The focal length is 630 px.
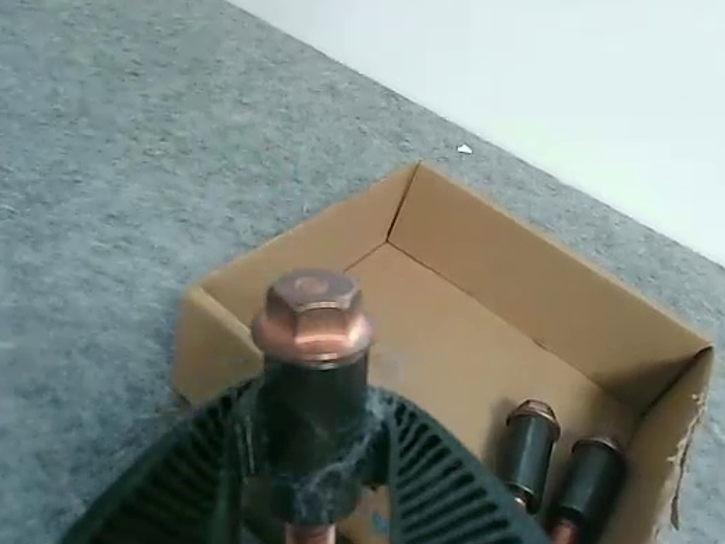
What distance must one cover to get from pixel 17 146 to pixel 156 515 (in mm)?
288

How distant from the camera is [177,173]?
333 millimetres

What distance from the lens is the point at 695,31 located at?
37.2cm

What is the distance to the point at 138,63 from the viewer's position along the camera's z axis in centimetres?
41.2

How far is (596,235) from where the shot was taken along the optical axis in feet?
1.323

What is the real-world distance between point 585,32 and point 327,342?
0.374 m

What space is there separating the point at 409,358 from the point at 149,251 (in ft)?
0.418

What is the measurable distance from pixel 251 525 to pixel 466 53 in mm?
359

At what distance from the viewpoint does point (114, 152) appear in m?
0.333

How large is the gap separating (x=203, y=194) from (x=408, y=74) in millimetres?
219

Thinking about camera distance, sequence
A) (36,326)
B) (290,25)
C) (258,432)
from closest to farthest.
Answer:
(258,432), (36,326), (290,25)

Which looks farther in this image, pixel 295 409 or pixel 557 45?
pixel 557 45

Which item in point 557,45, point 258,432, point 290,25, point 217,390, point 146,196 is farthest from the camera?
point 290,25

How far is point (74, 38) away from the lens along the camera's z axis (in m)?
0.415

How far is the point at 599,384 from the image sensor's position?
29.6 cm

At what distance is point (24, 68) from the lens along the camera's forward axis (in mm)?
370

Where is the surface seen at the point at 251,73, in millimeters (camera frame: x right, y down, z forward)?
(-79, -141, 445)

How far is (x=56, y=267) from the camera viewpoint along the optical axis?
262 millimetres

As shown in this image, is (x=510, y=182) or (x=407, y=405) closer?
(x=407, y=405)

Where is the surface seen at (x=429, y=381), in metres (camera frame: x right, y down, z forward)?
(0.029, 0.047, 0.269)

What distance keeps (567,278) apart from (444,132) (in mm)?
203

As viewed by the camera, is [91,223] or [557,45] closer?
[91,223]

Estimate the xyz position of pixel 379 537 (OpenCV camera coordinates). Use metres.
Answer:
(0.005, 0.081, 0.192)
